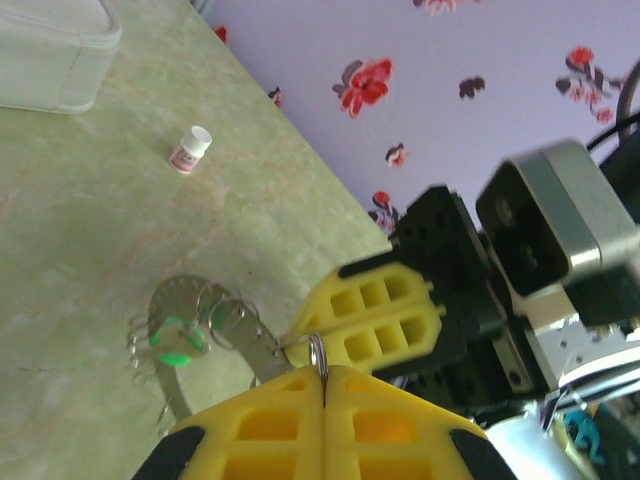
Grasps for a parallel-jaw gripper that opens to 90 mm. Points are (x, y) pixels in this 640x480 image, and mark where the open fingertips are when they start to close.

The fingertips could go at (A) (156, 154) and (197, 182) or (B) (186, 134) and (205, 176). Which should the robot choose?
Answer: B

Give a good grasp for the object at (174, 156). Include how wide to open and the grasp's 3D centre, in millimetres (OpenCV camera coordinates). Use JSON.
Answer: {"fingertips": [[168, 140], [206, 166]], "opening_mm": 49, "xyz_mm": [-148, -97, 441]}

